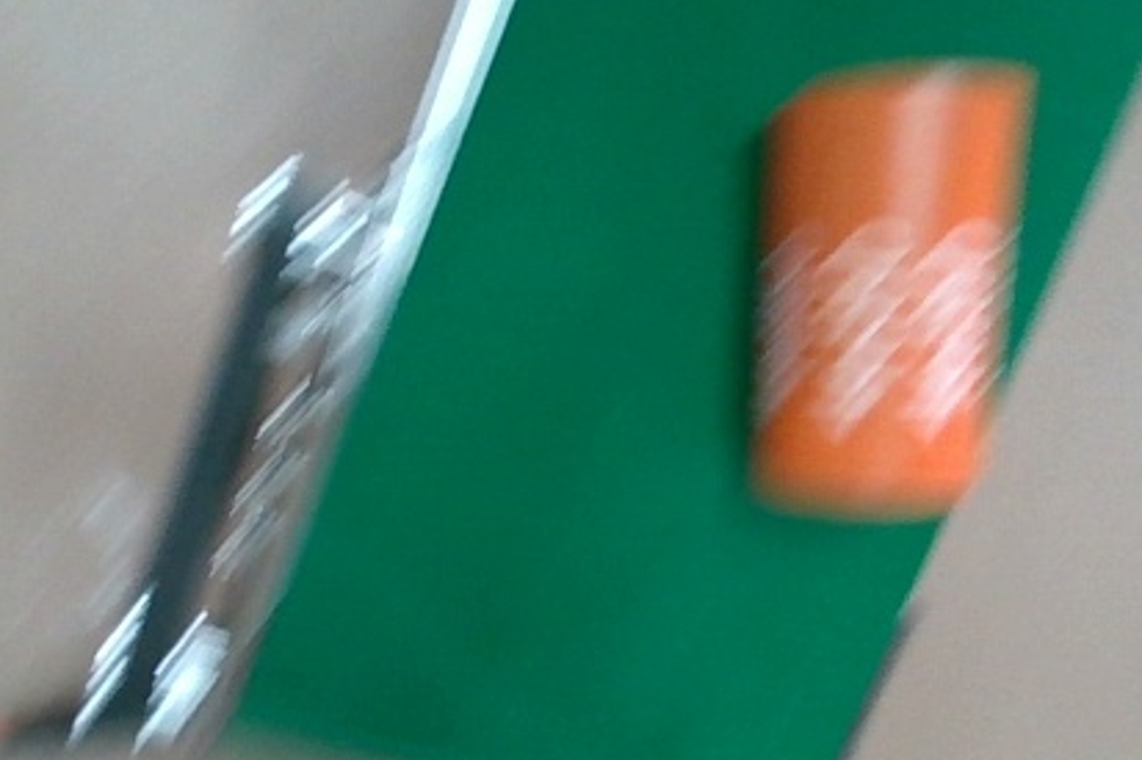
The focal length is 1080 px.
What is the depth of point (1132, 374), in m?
0.354
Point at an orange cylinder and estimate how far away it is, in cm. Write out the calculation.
Position in the image: (888, 161)
Opposite edges: (760, 272), (1005, 299)
Size in pixels = sqrt((1005 - 760)**2 + (299 - 272)**2) = 246 px
Actual size ~ 5.1 cm
Distance from the camera = focal length * actual size / size in pixels = 1080 * 5.1 / 246 = 22.4 cm
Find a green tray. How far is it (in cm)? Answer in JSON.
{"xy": [551, 601], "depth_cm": 24.2}
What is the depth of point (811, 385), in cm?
22.5
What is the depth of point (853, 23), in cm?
22.6
